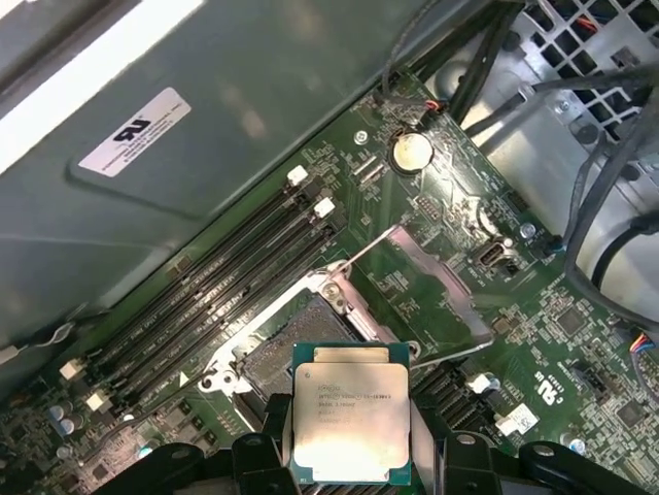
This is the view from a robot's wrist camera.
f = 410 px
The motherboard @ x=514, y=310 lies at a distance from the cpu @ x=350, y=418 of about 115 millimeters.
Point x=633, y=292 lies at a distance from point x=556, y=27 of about 150 millimeters.
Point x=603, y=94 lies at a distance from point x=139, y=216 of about 229 millimeters.
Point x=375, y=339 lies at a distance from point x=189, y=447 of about 117 millimeters.
